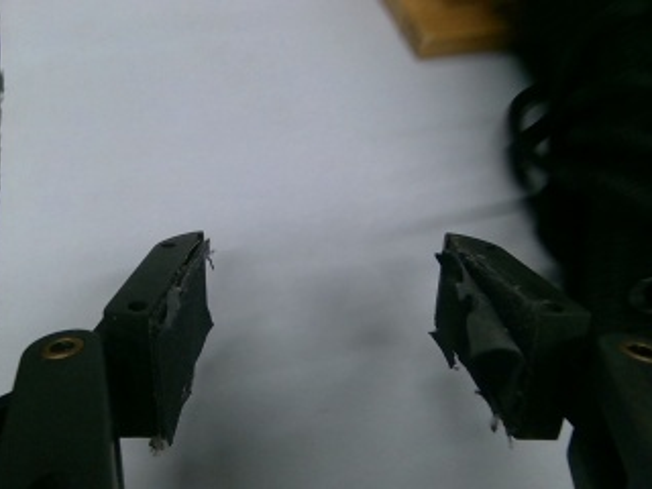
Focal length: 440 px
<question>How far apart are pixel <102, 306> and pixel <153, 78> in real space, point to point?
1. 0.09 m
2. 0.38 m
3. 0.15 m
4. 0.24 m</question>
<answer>1.</answer>
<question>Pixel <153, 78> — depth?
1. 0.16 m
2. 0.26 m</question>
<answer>1.</answer>
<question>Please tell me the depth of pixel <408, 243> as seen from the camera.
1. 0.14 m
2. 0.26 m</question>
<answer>1.</answer>
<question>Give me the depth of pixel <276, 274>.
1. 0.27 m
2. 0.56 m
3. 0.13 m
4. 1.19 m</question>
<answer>3.</answer>
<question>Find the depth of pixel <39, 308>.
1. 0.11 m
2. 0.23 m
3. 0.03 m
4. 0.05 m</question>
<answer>1.</answer>
